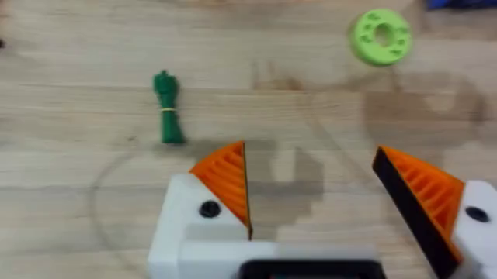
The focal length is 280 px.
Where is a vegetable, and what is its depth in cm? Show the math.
Location: (168, 116)
Edge pixels: (164, 69), (173, 143)
Span in the image = √((173 - 164)² + (143 - 69)²) = 75 px
True span ≈ 10.2 cm
Depth = focal length × true span / span in the image = 280 × 10.2 / 75 = 38.1 cm
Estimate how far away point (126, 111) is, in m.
0.400
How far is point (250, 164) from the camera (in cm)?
41.5
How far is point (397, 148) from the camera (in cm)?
44.4
